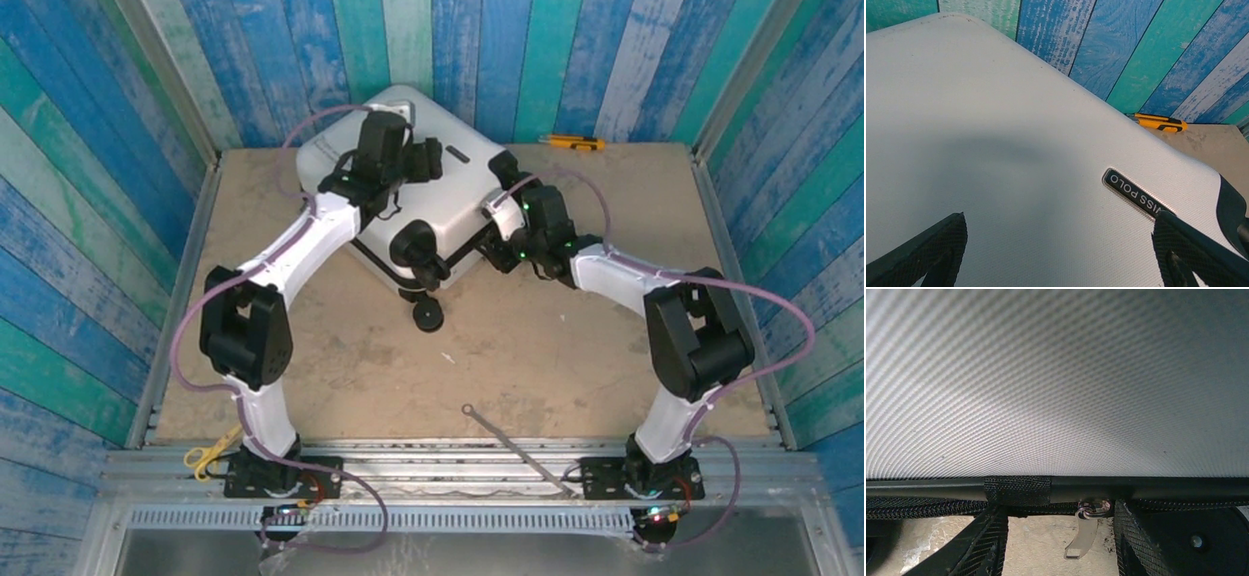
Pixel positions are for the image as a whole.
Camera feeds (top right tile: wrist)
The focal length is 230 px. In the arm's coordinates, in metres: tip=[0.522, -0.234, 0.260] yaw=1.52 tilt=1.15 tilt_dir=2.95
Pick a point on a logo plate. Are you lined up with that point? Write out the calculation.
Logo plate: at (1138, 195)
Where the gripper would land if lowered vertically: (1040, 246)
Gap right in the image ≈ 0.064 m
Gap up in the image ≈ 0.035 m
Image right, in the arm's axes = (cos(yaw), sin(yaw)) = (cos(1.52), sin(1.52)) = (0.051, 0.999)
Image up, in the arm's axes = (-sin(yaw), cos(yaw)) = (-0.999, 0.051)
Move = gap right × image right + gap up × image up = 0.064 × (0.051, 0.999) + 0.035 × (-0.999, 0.051) = (-0.032, 0.066) m
New position = tip + move = (0.522, -0.234) + (-0.032, 0.066) = (0.490, -0.168) m
Distance to move = √((-0.032)² + 0.066²) = 0.073 m
Lined up (within 0.02 m)? 0.073 ≥ 0.02, so no
